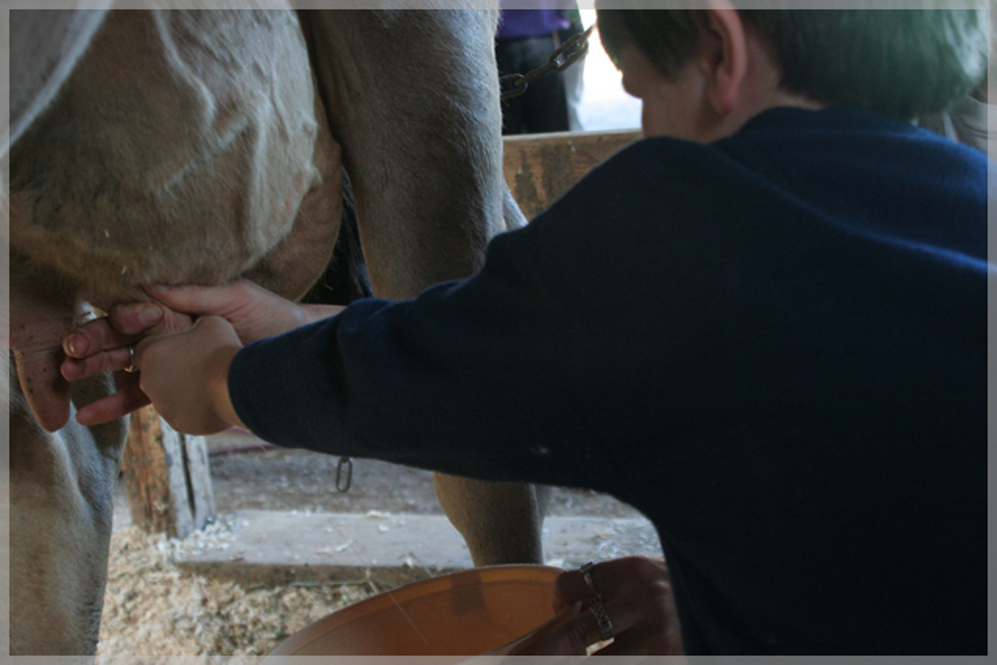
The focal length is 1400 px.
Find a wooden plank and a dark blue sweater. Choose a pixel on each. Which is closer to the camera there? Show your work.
Wooden plank: at (555, 162), depth: about 215.6 cm
Dark blue sweater: at (709, 376), depth: about 100.6 cm
Comparison: 100.6 < 215.6
Closer: dark blue sweater
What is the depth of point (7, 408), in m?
1.509
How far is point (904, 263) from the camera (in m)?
1.007
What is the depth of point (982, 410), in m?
0.996
